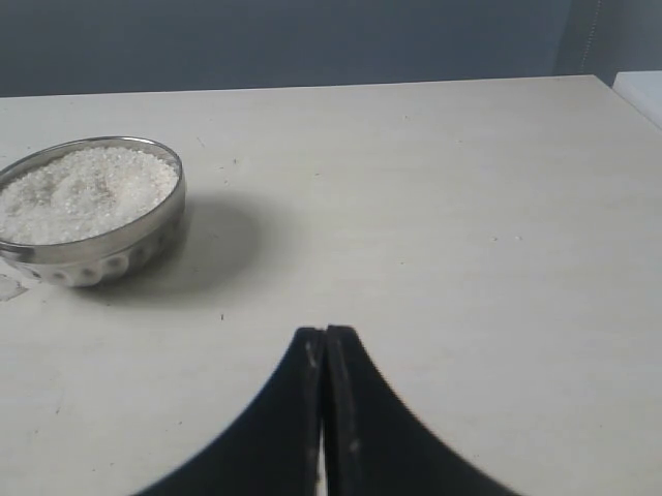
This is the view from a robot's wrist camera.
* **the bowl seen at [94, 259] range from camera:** 32.2cm.
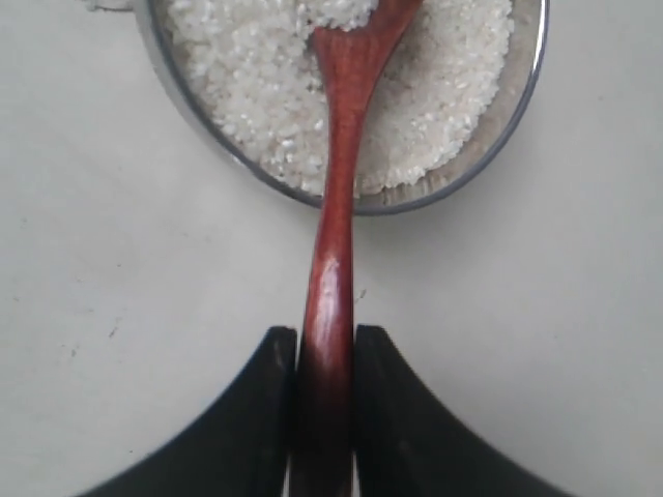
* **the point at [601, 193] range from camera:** 30.6cm.
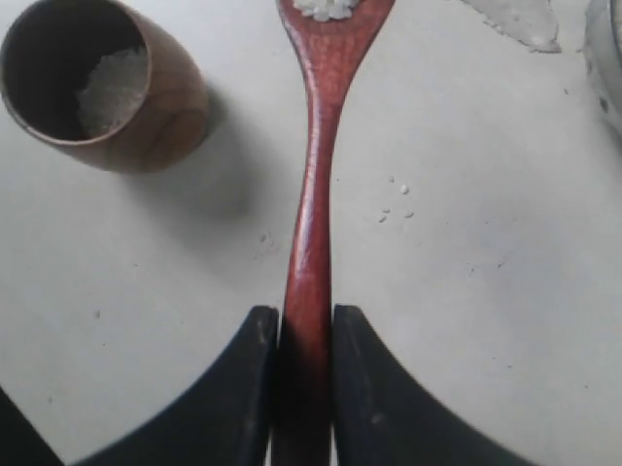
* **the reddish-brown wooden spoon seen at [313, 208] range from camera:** 10.9cm.
